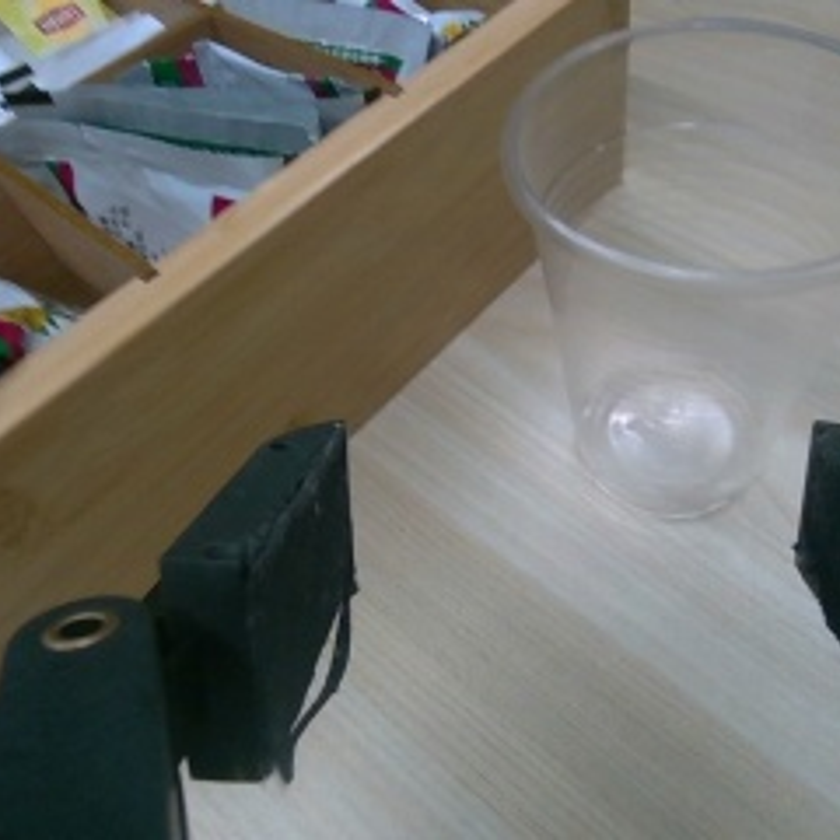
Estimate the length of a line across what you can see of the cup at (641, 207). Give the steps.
Real size ≈ 6.5 cm
Edge pixels: (512, 120), (832, 335)
Apparent size = sqrt((832 - 512)^2 + (335 - 120)^2) = 386 px
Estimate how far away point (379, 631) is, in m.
0.18
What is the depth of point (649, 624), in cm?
17.6
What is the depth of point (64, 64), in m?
0.21
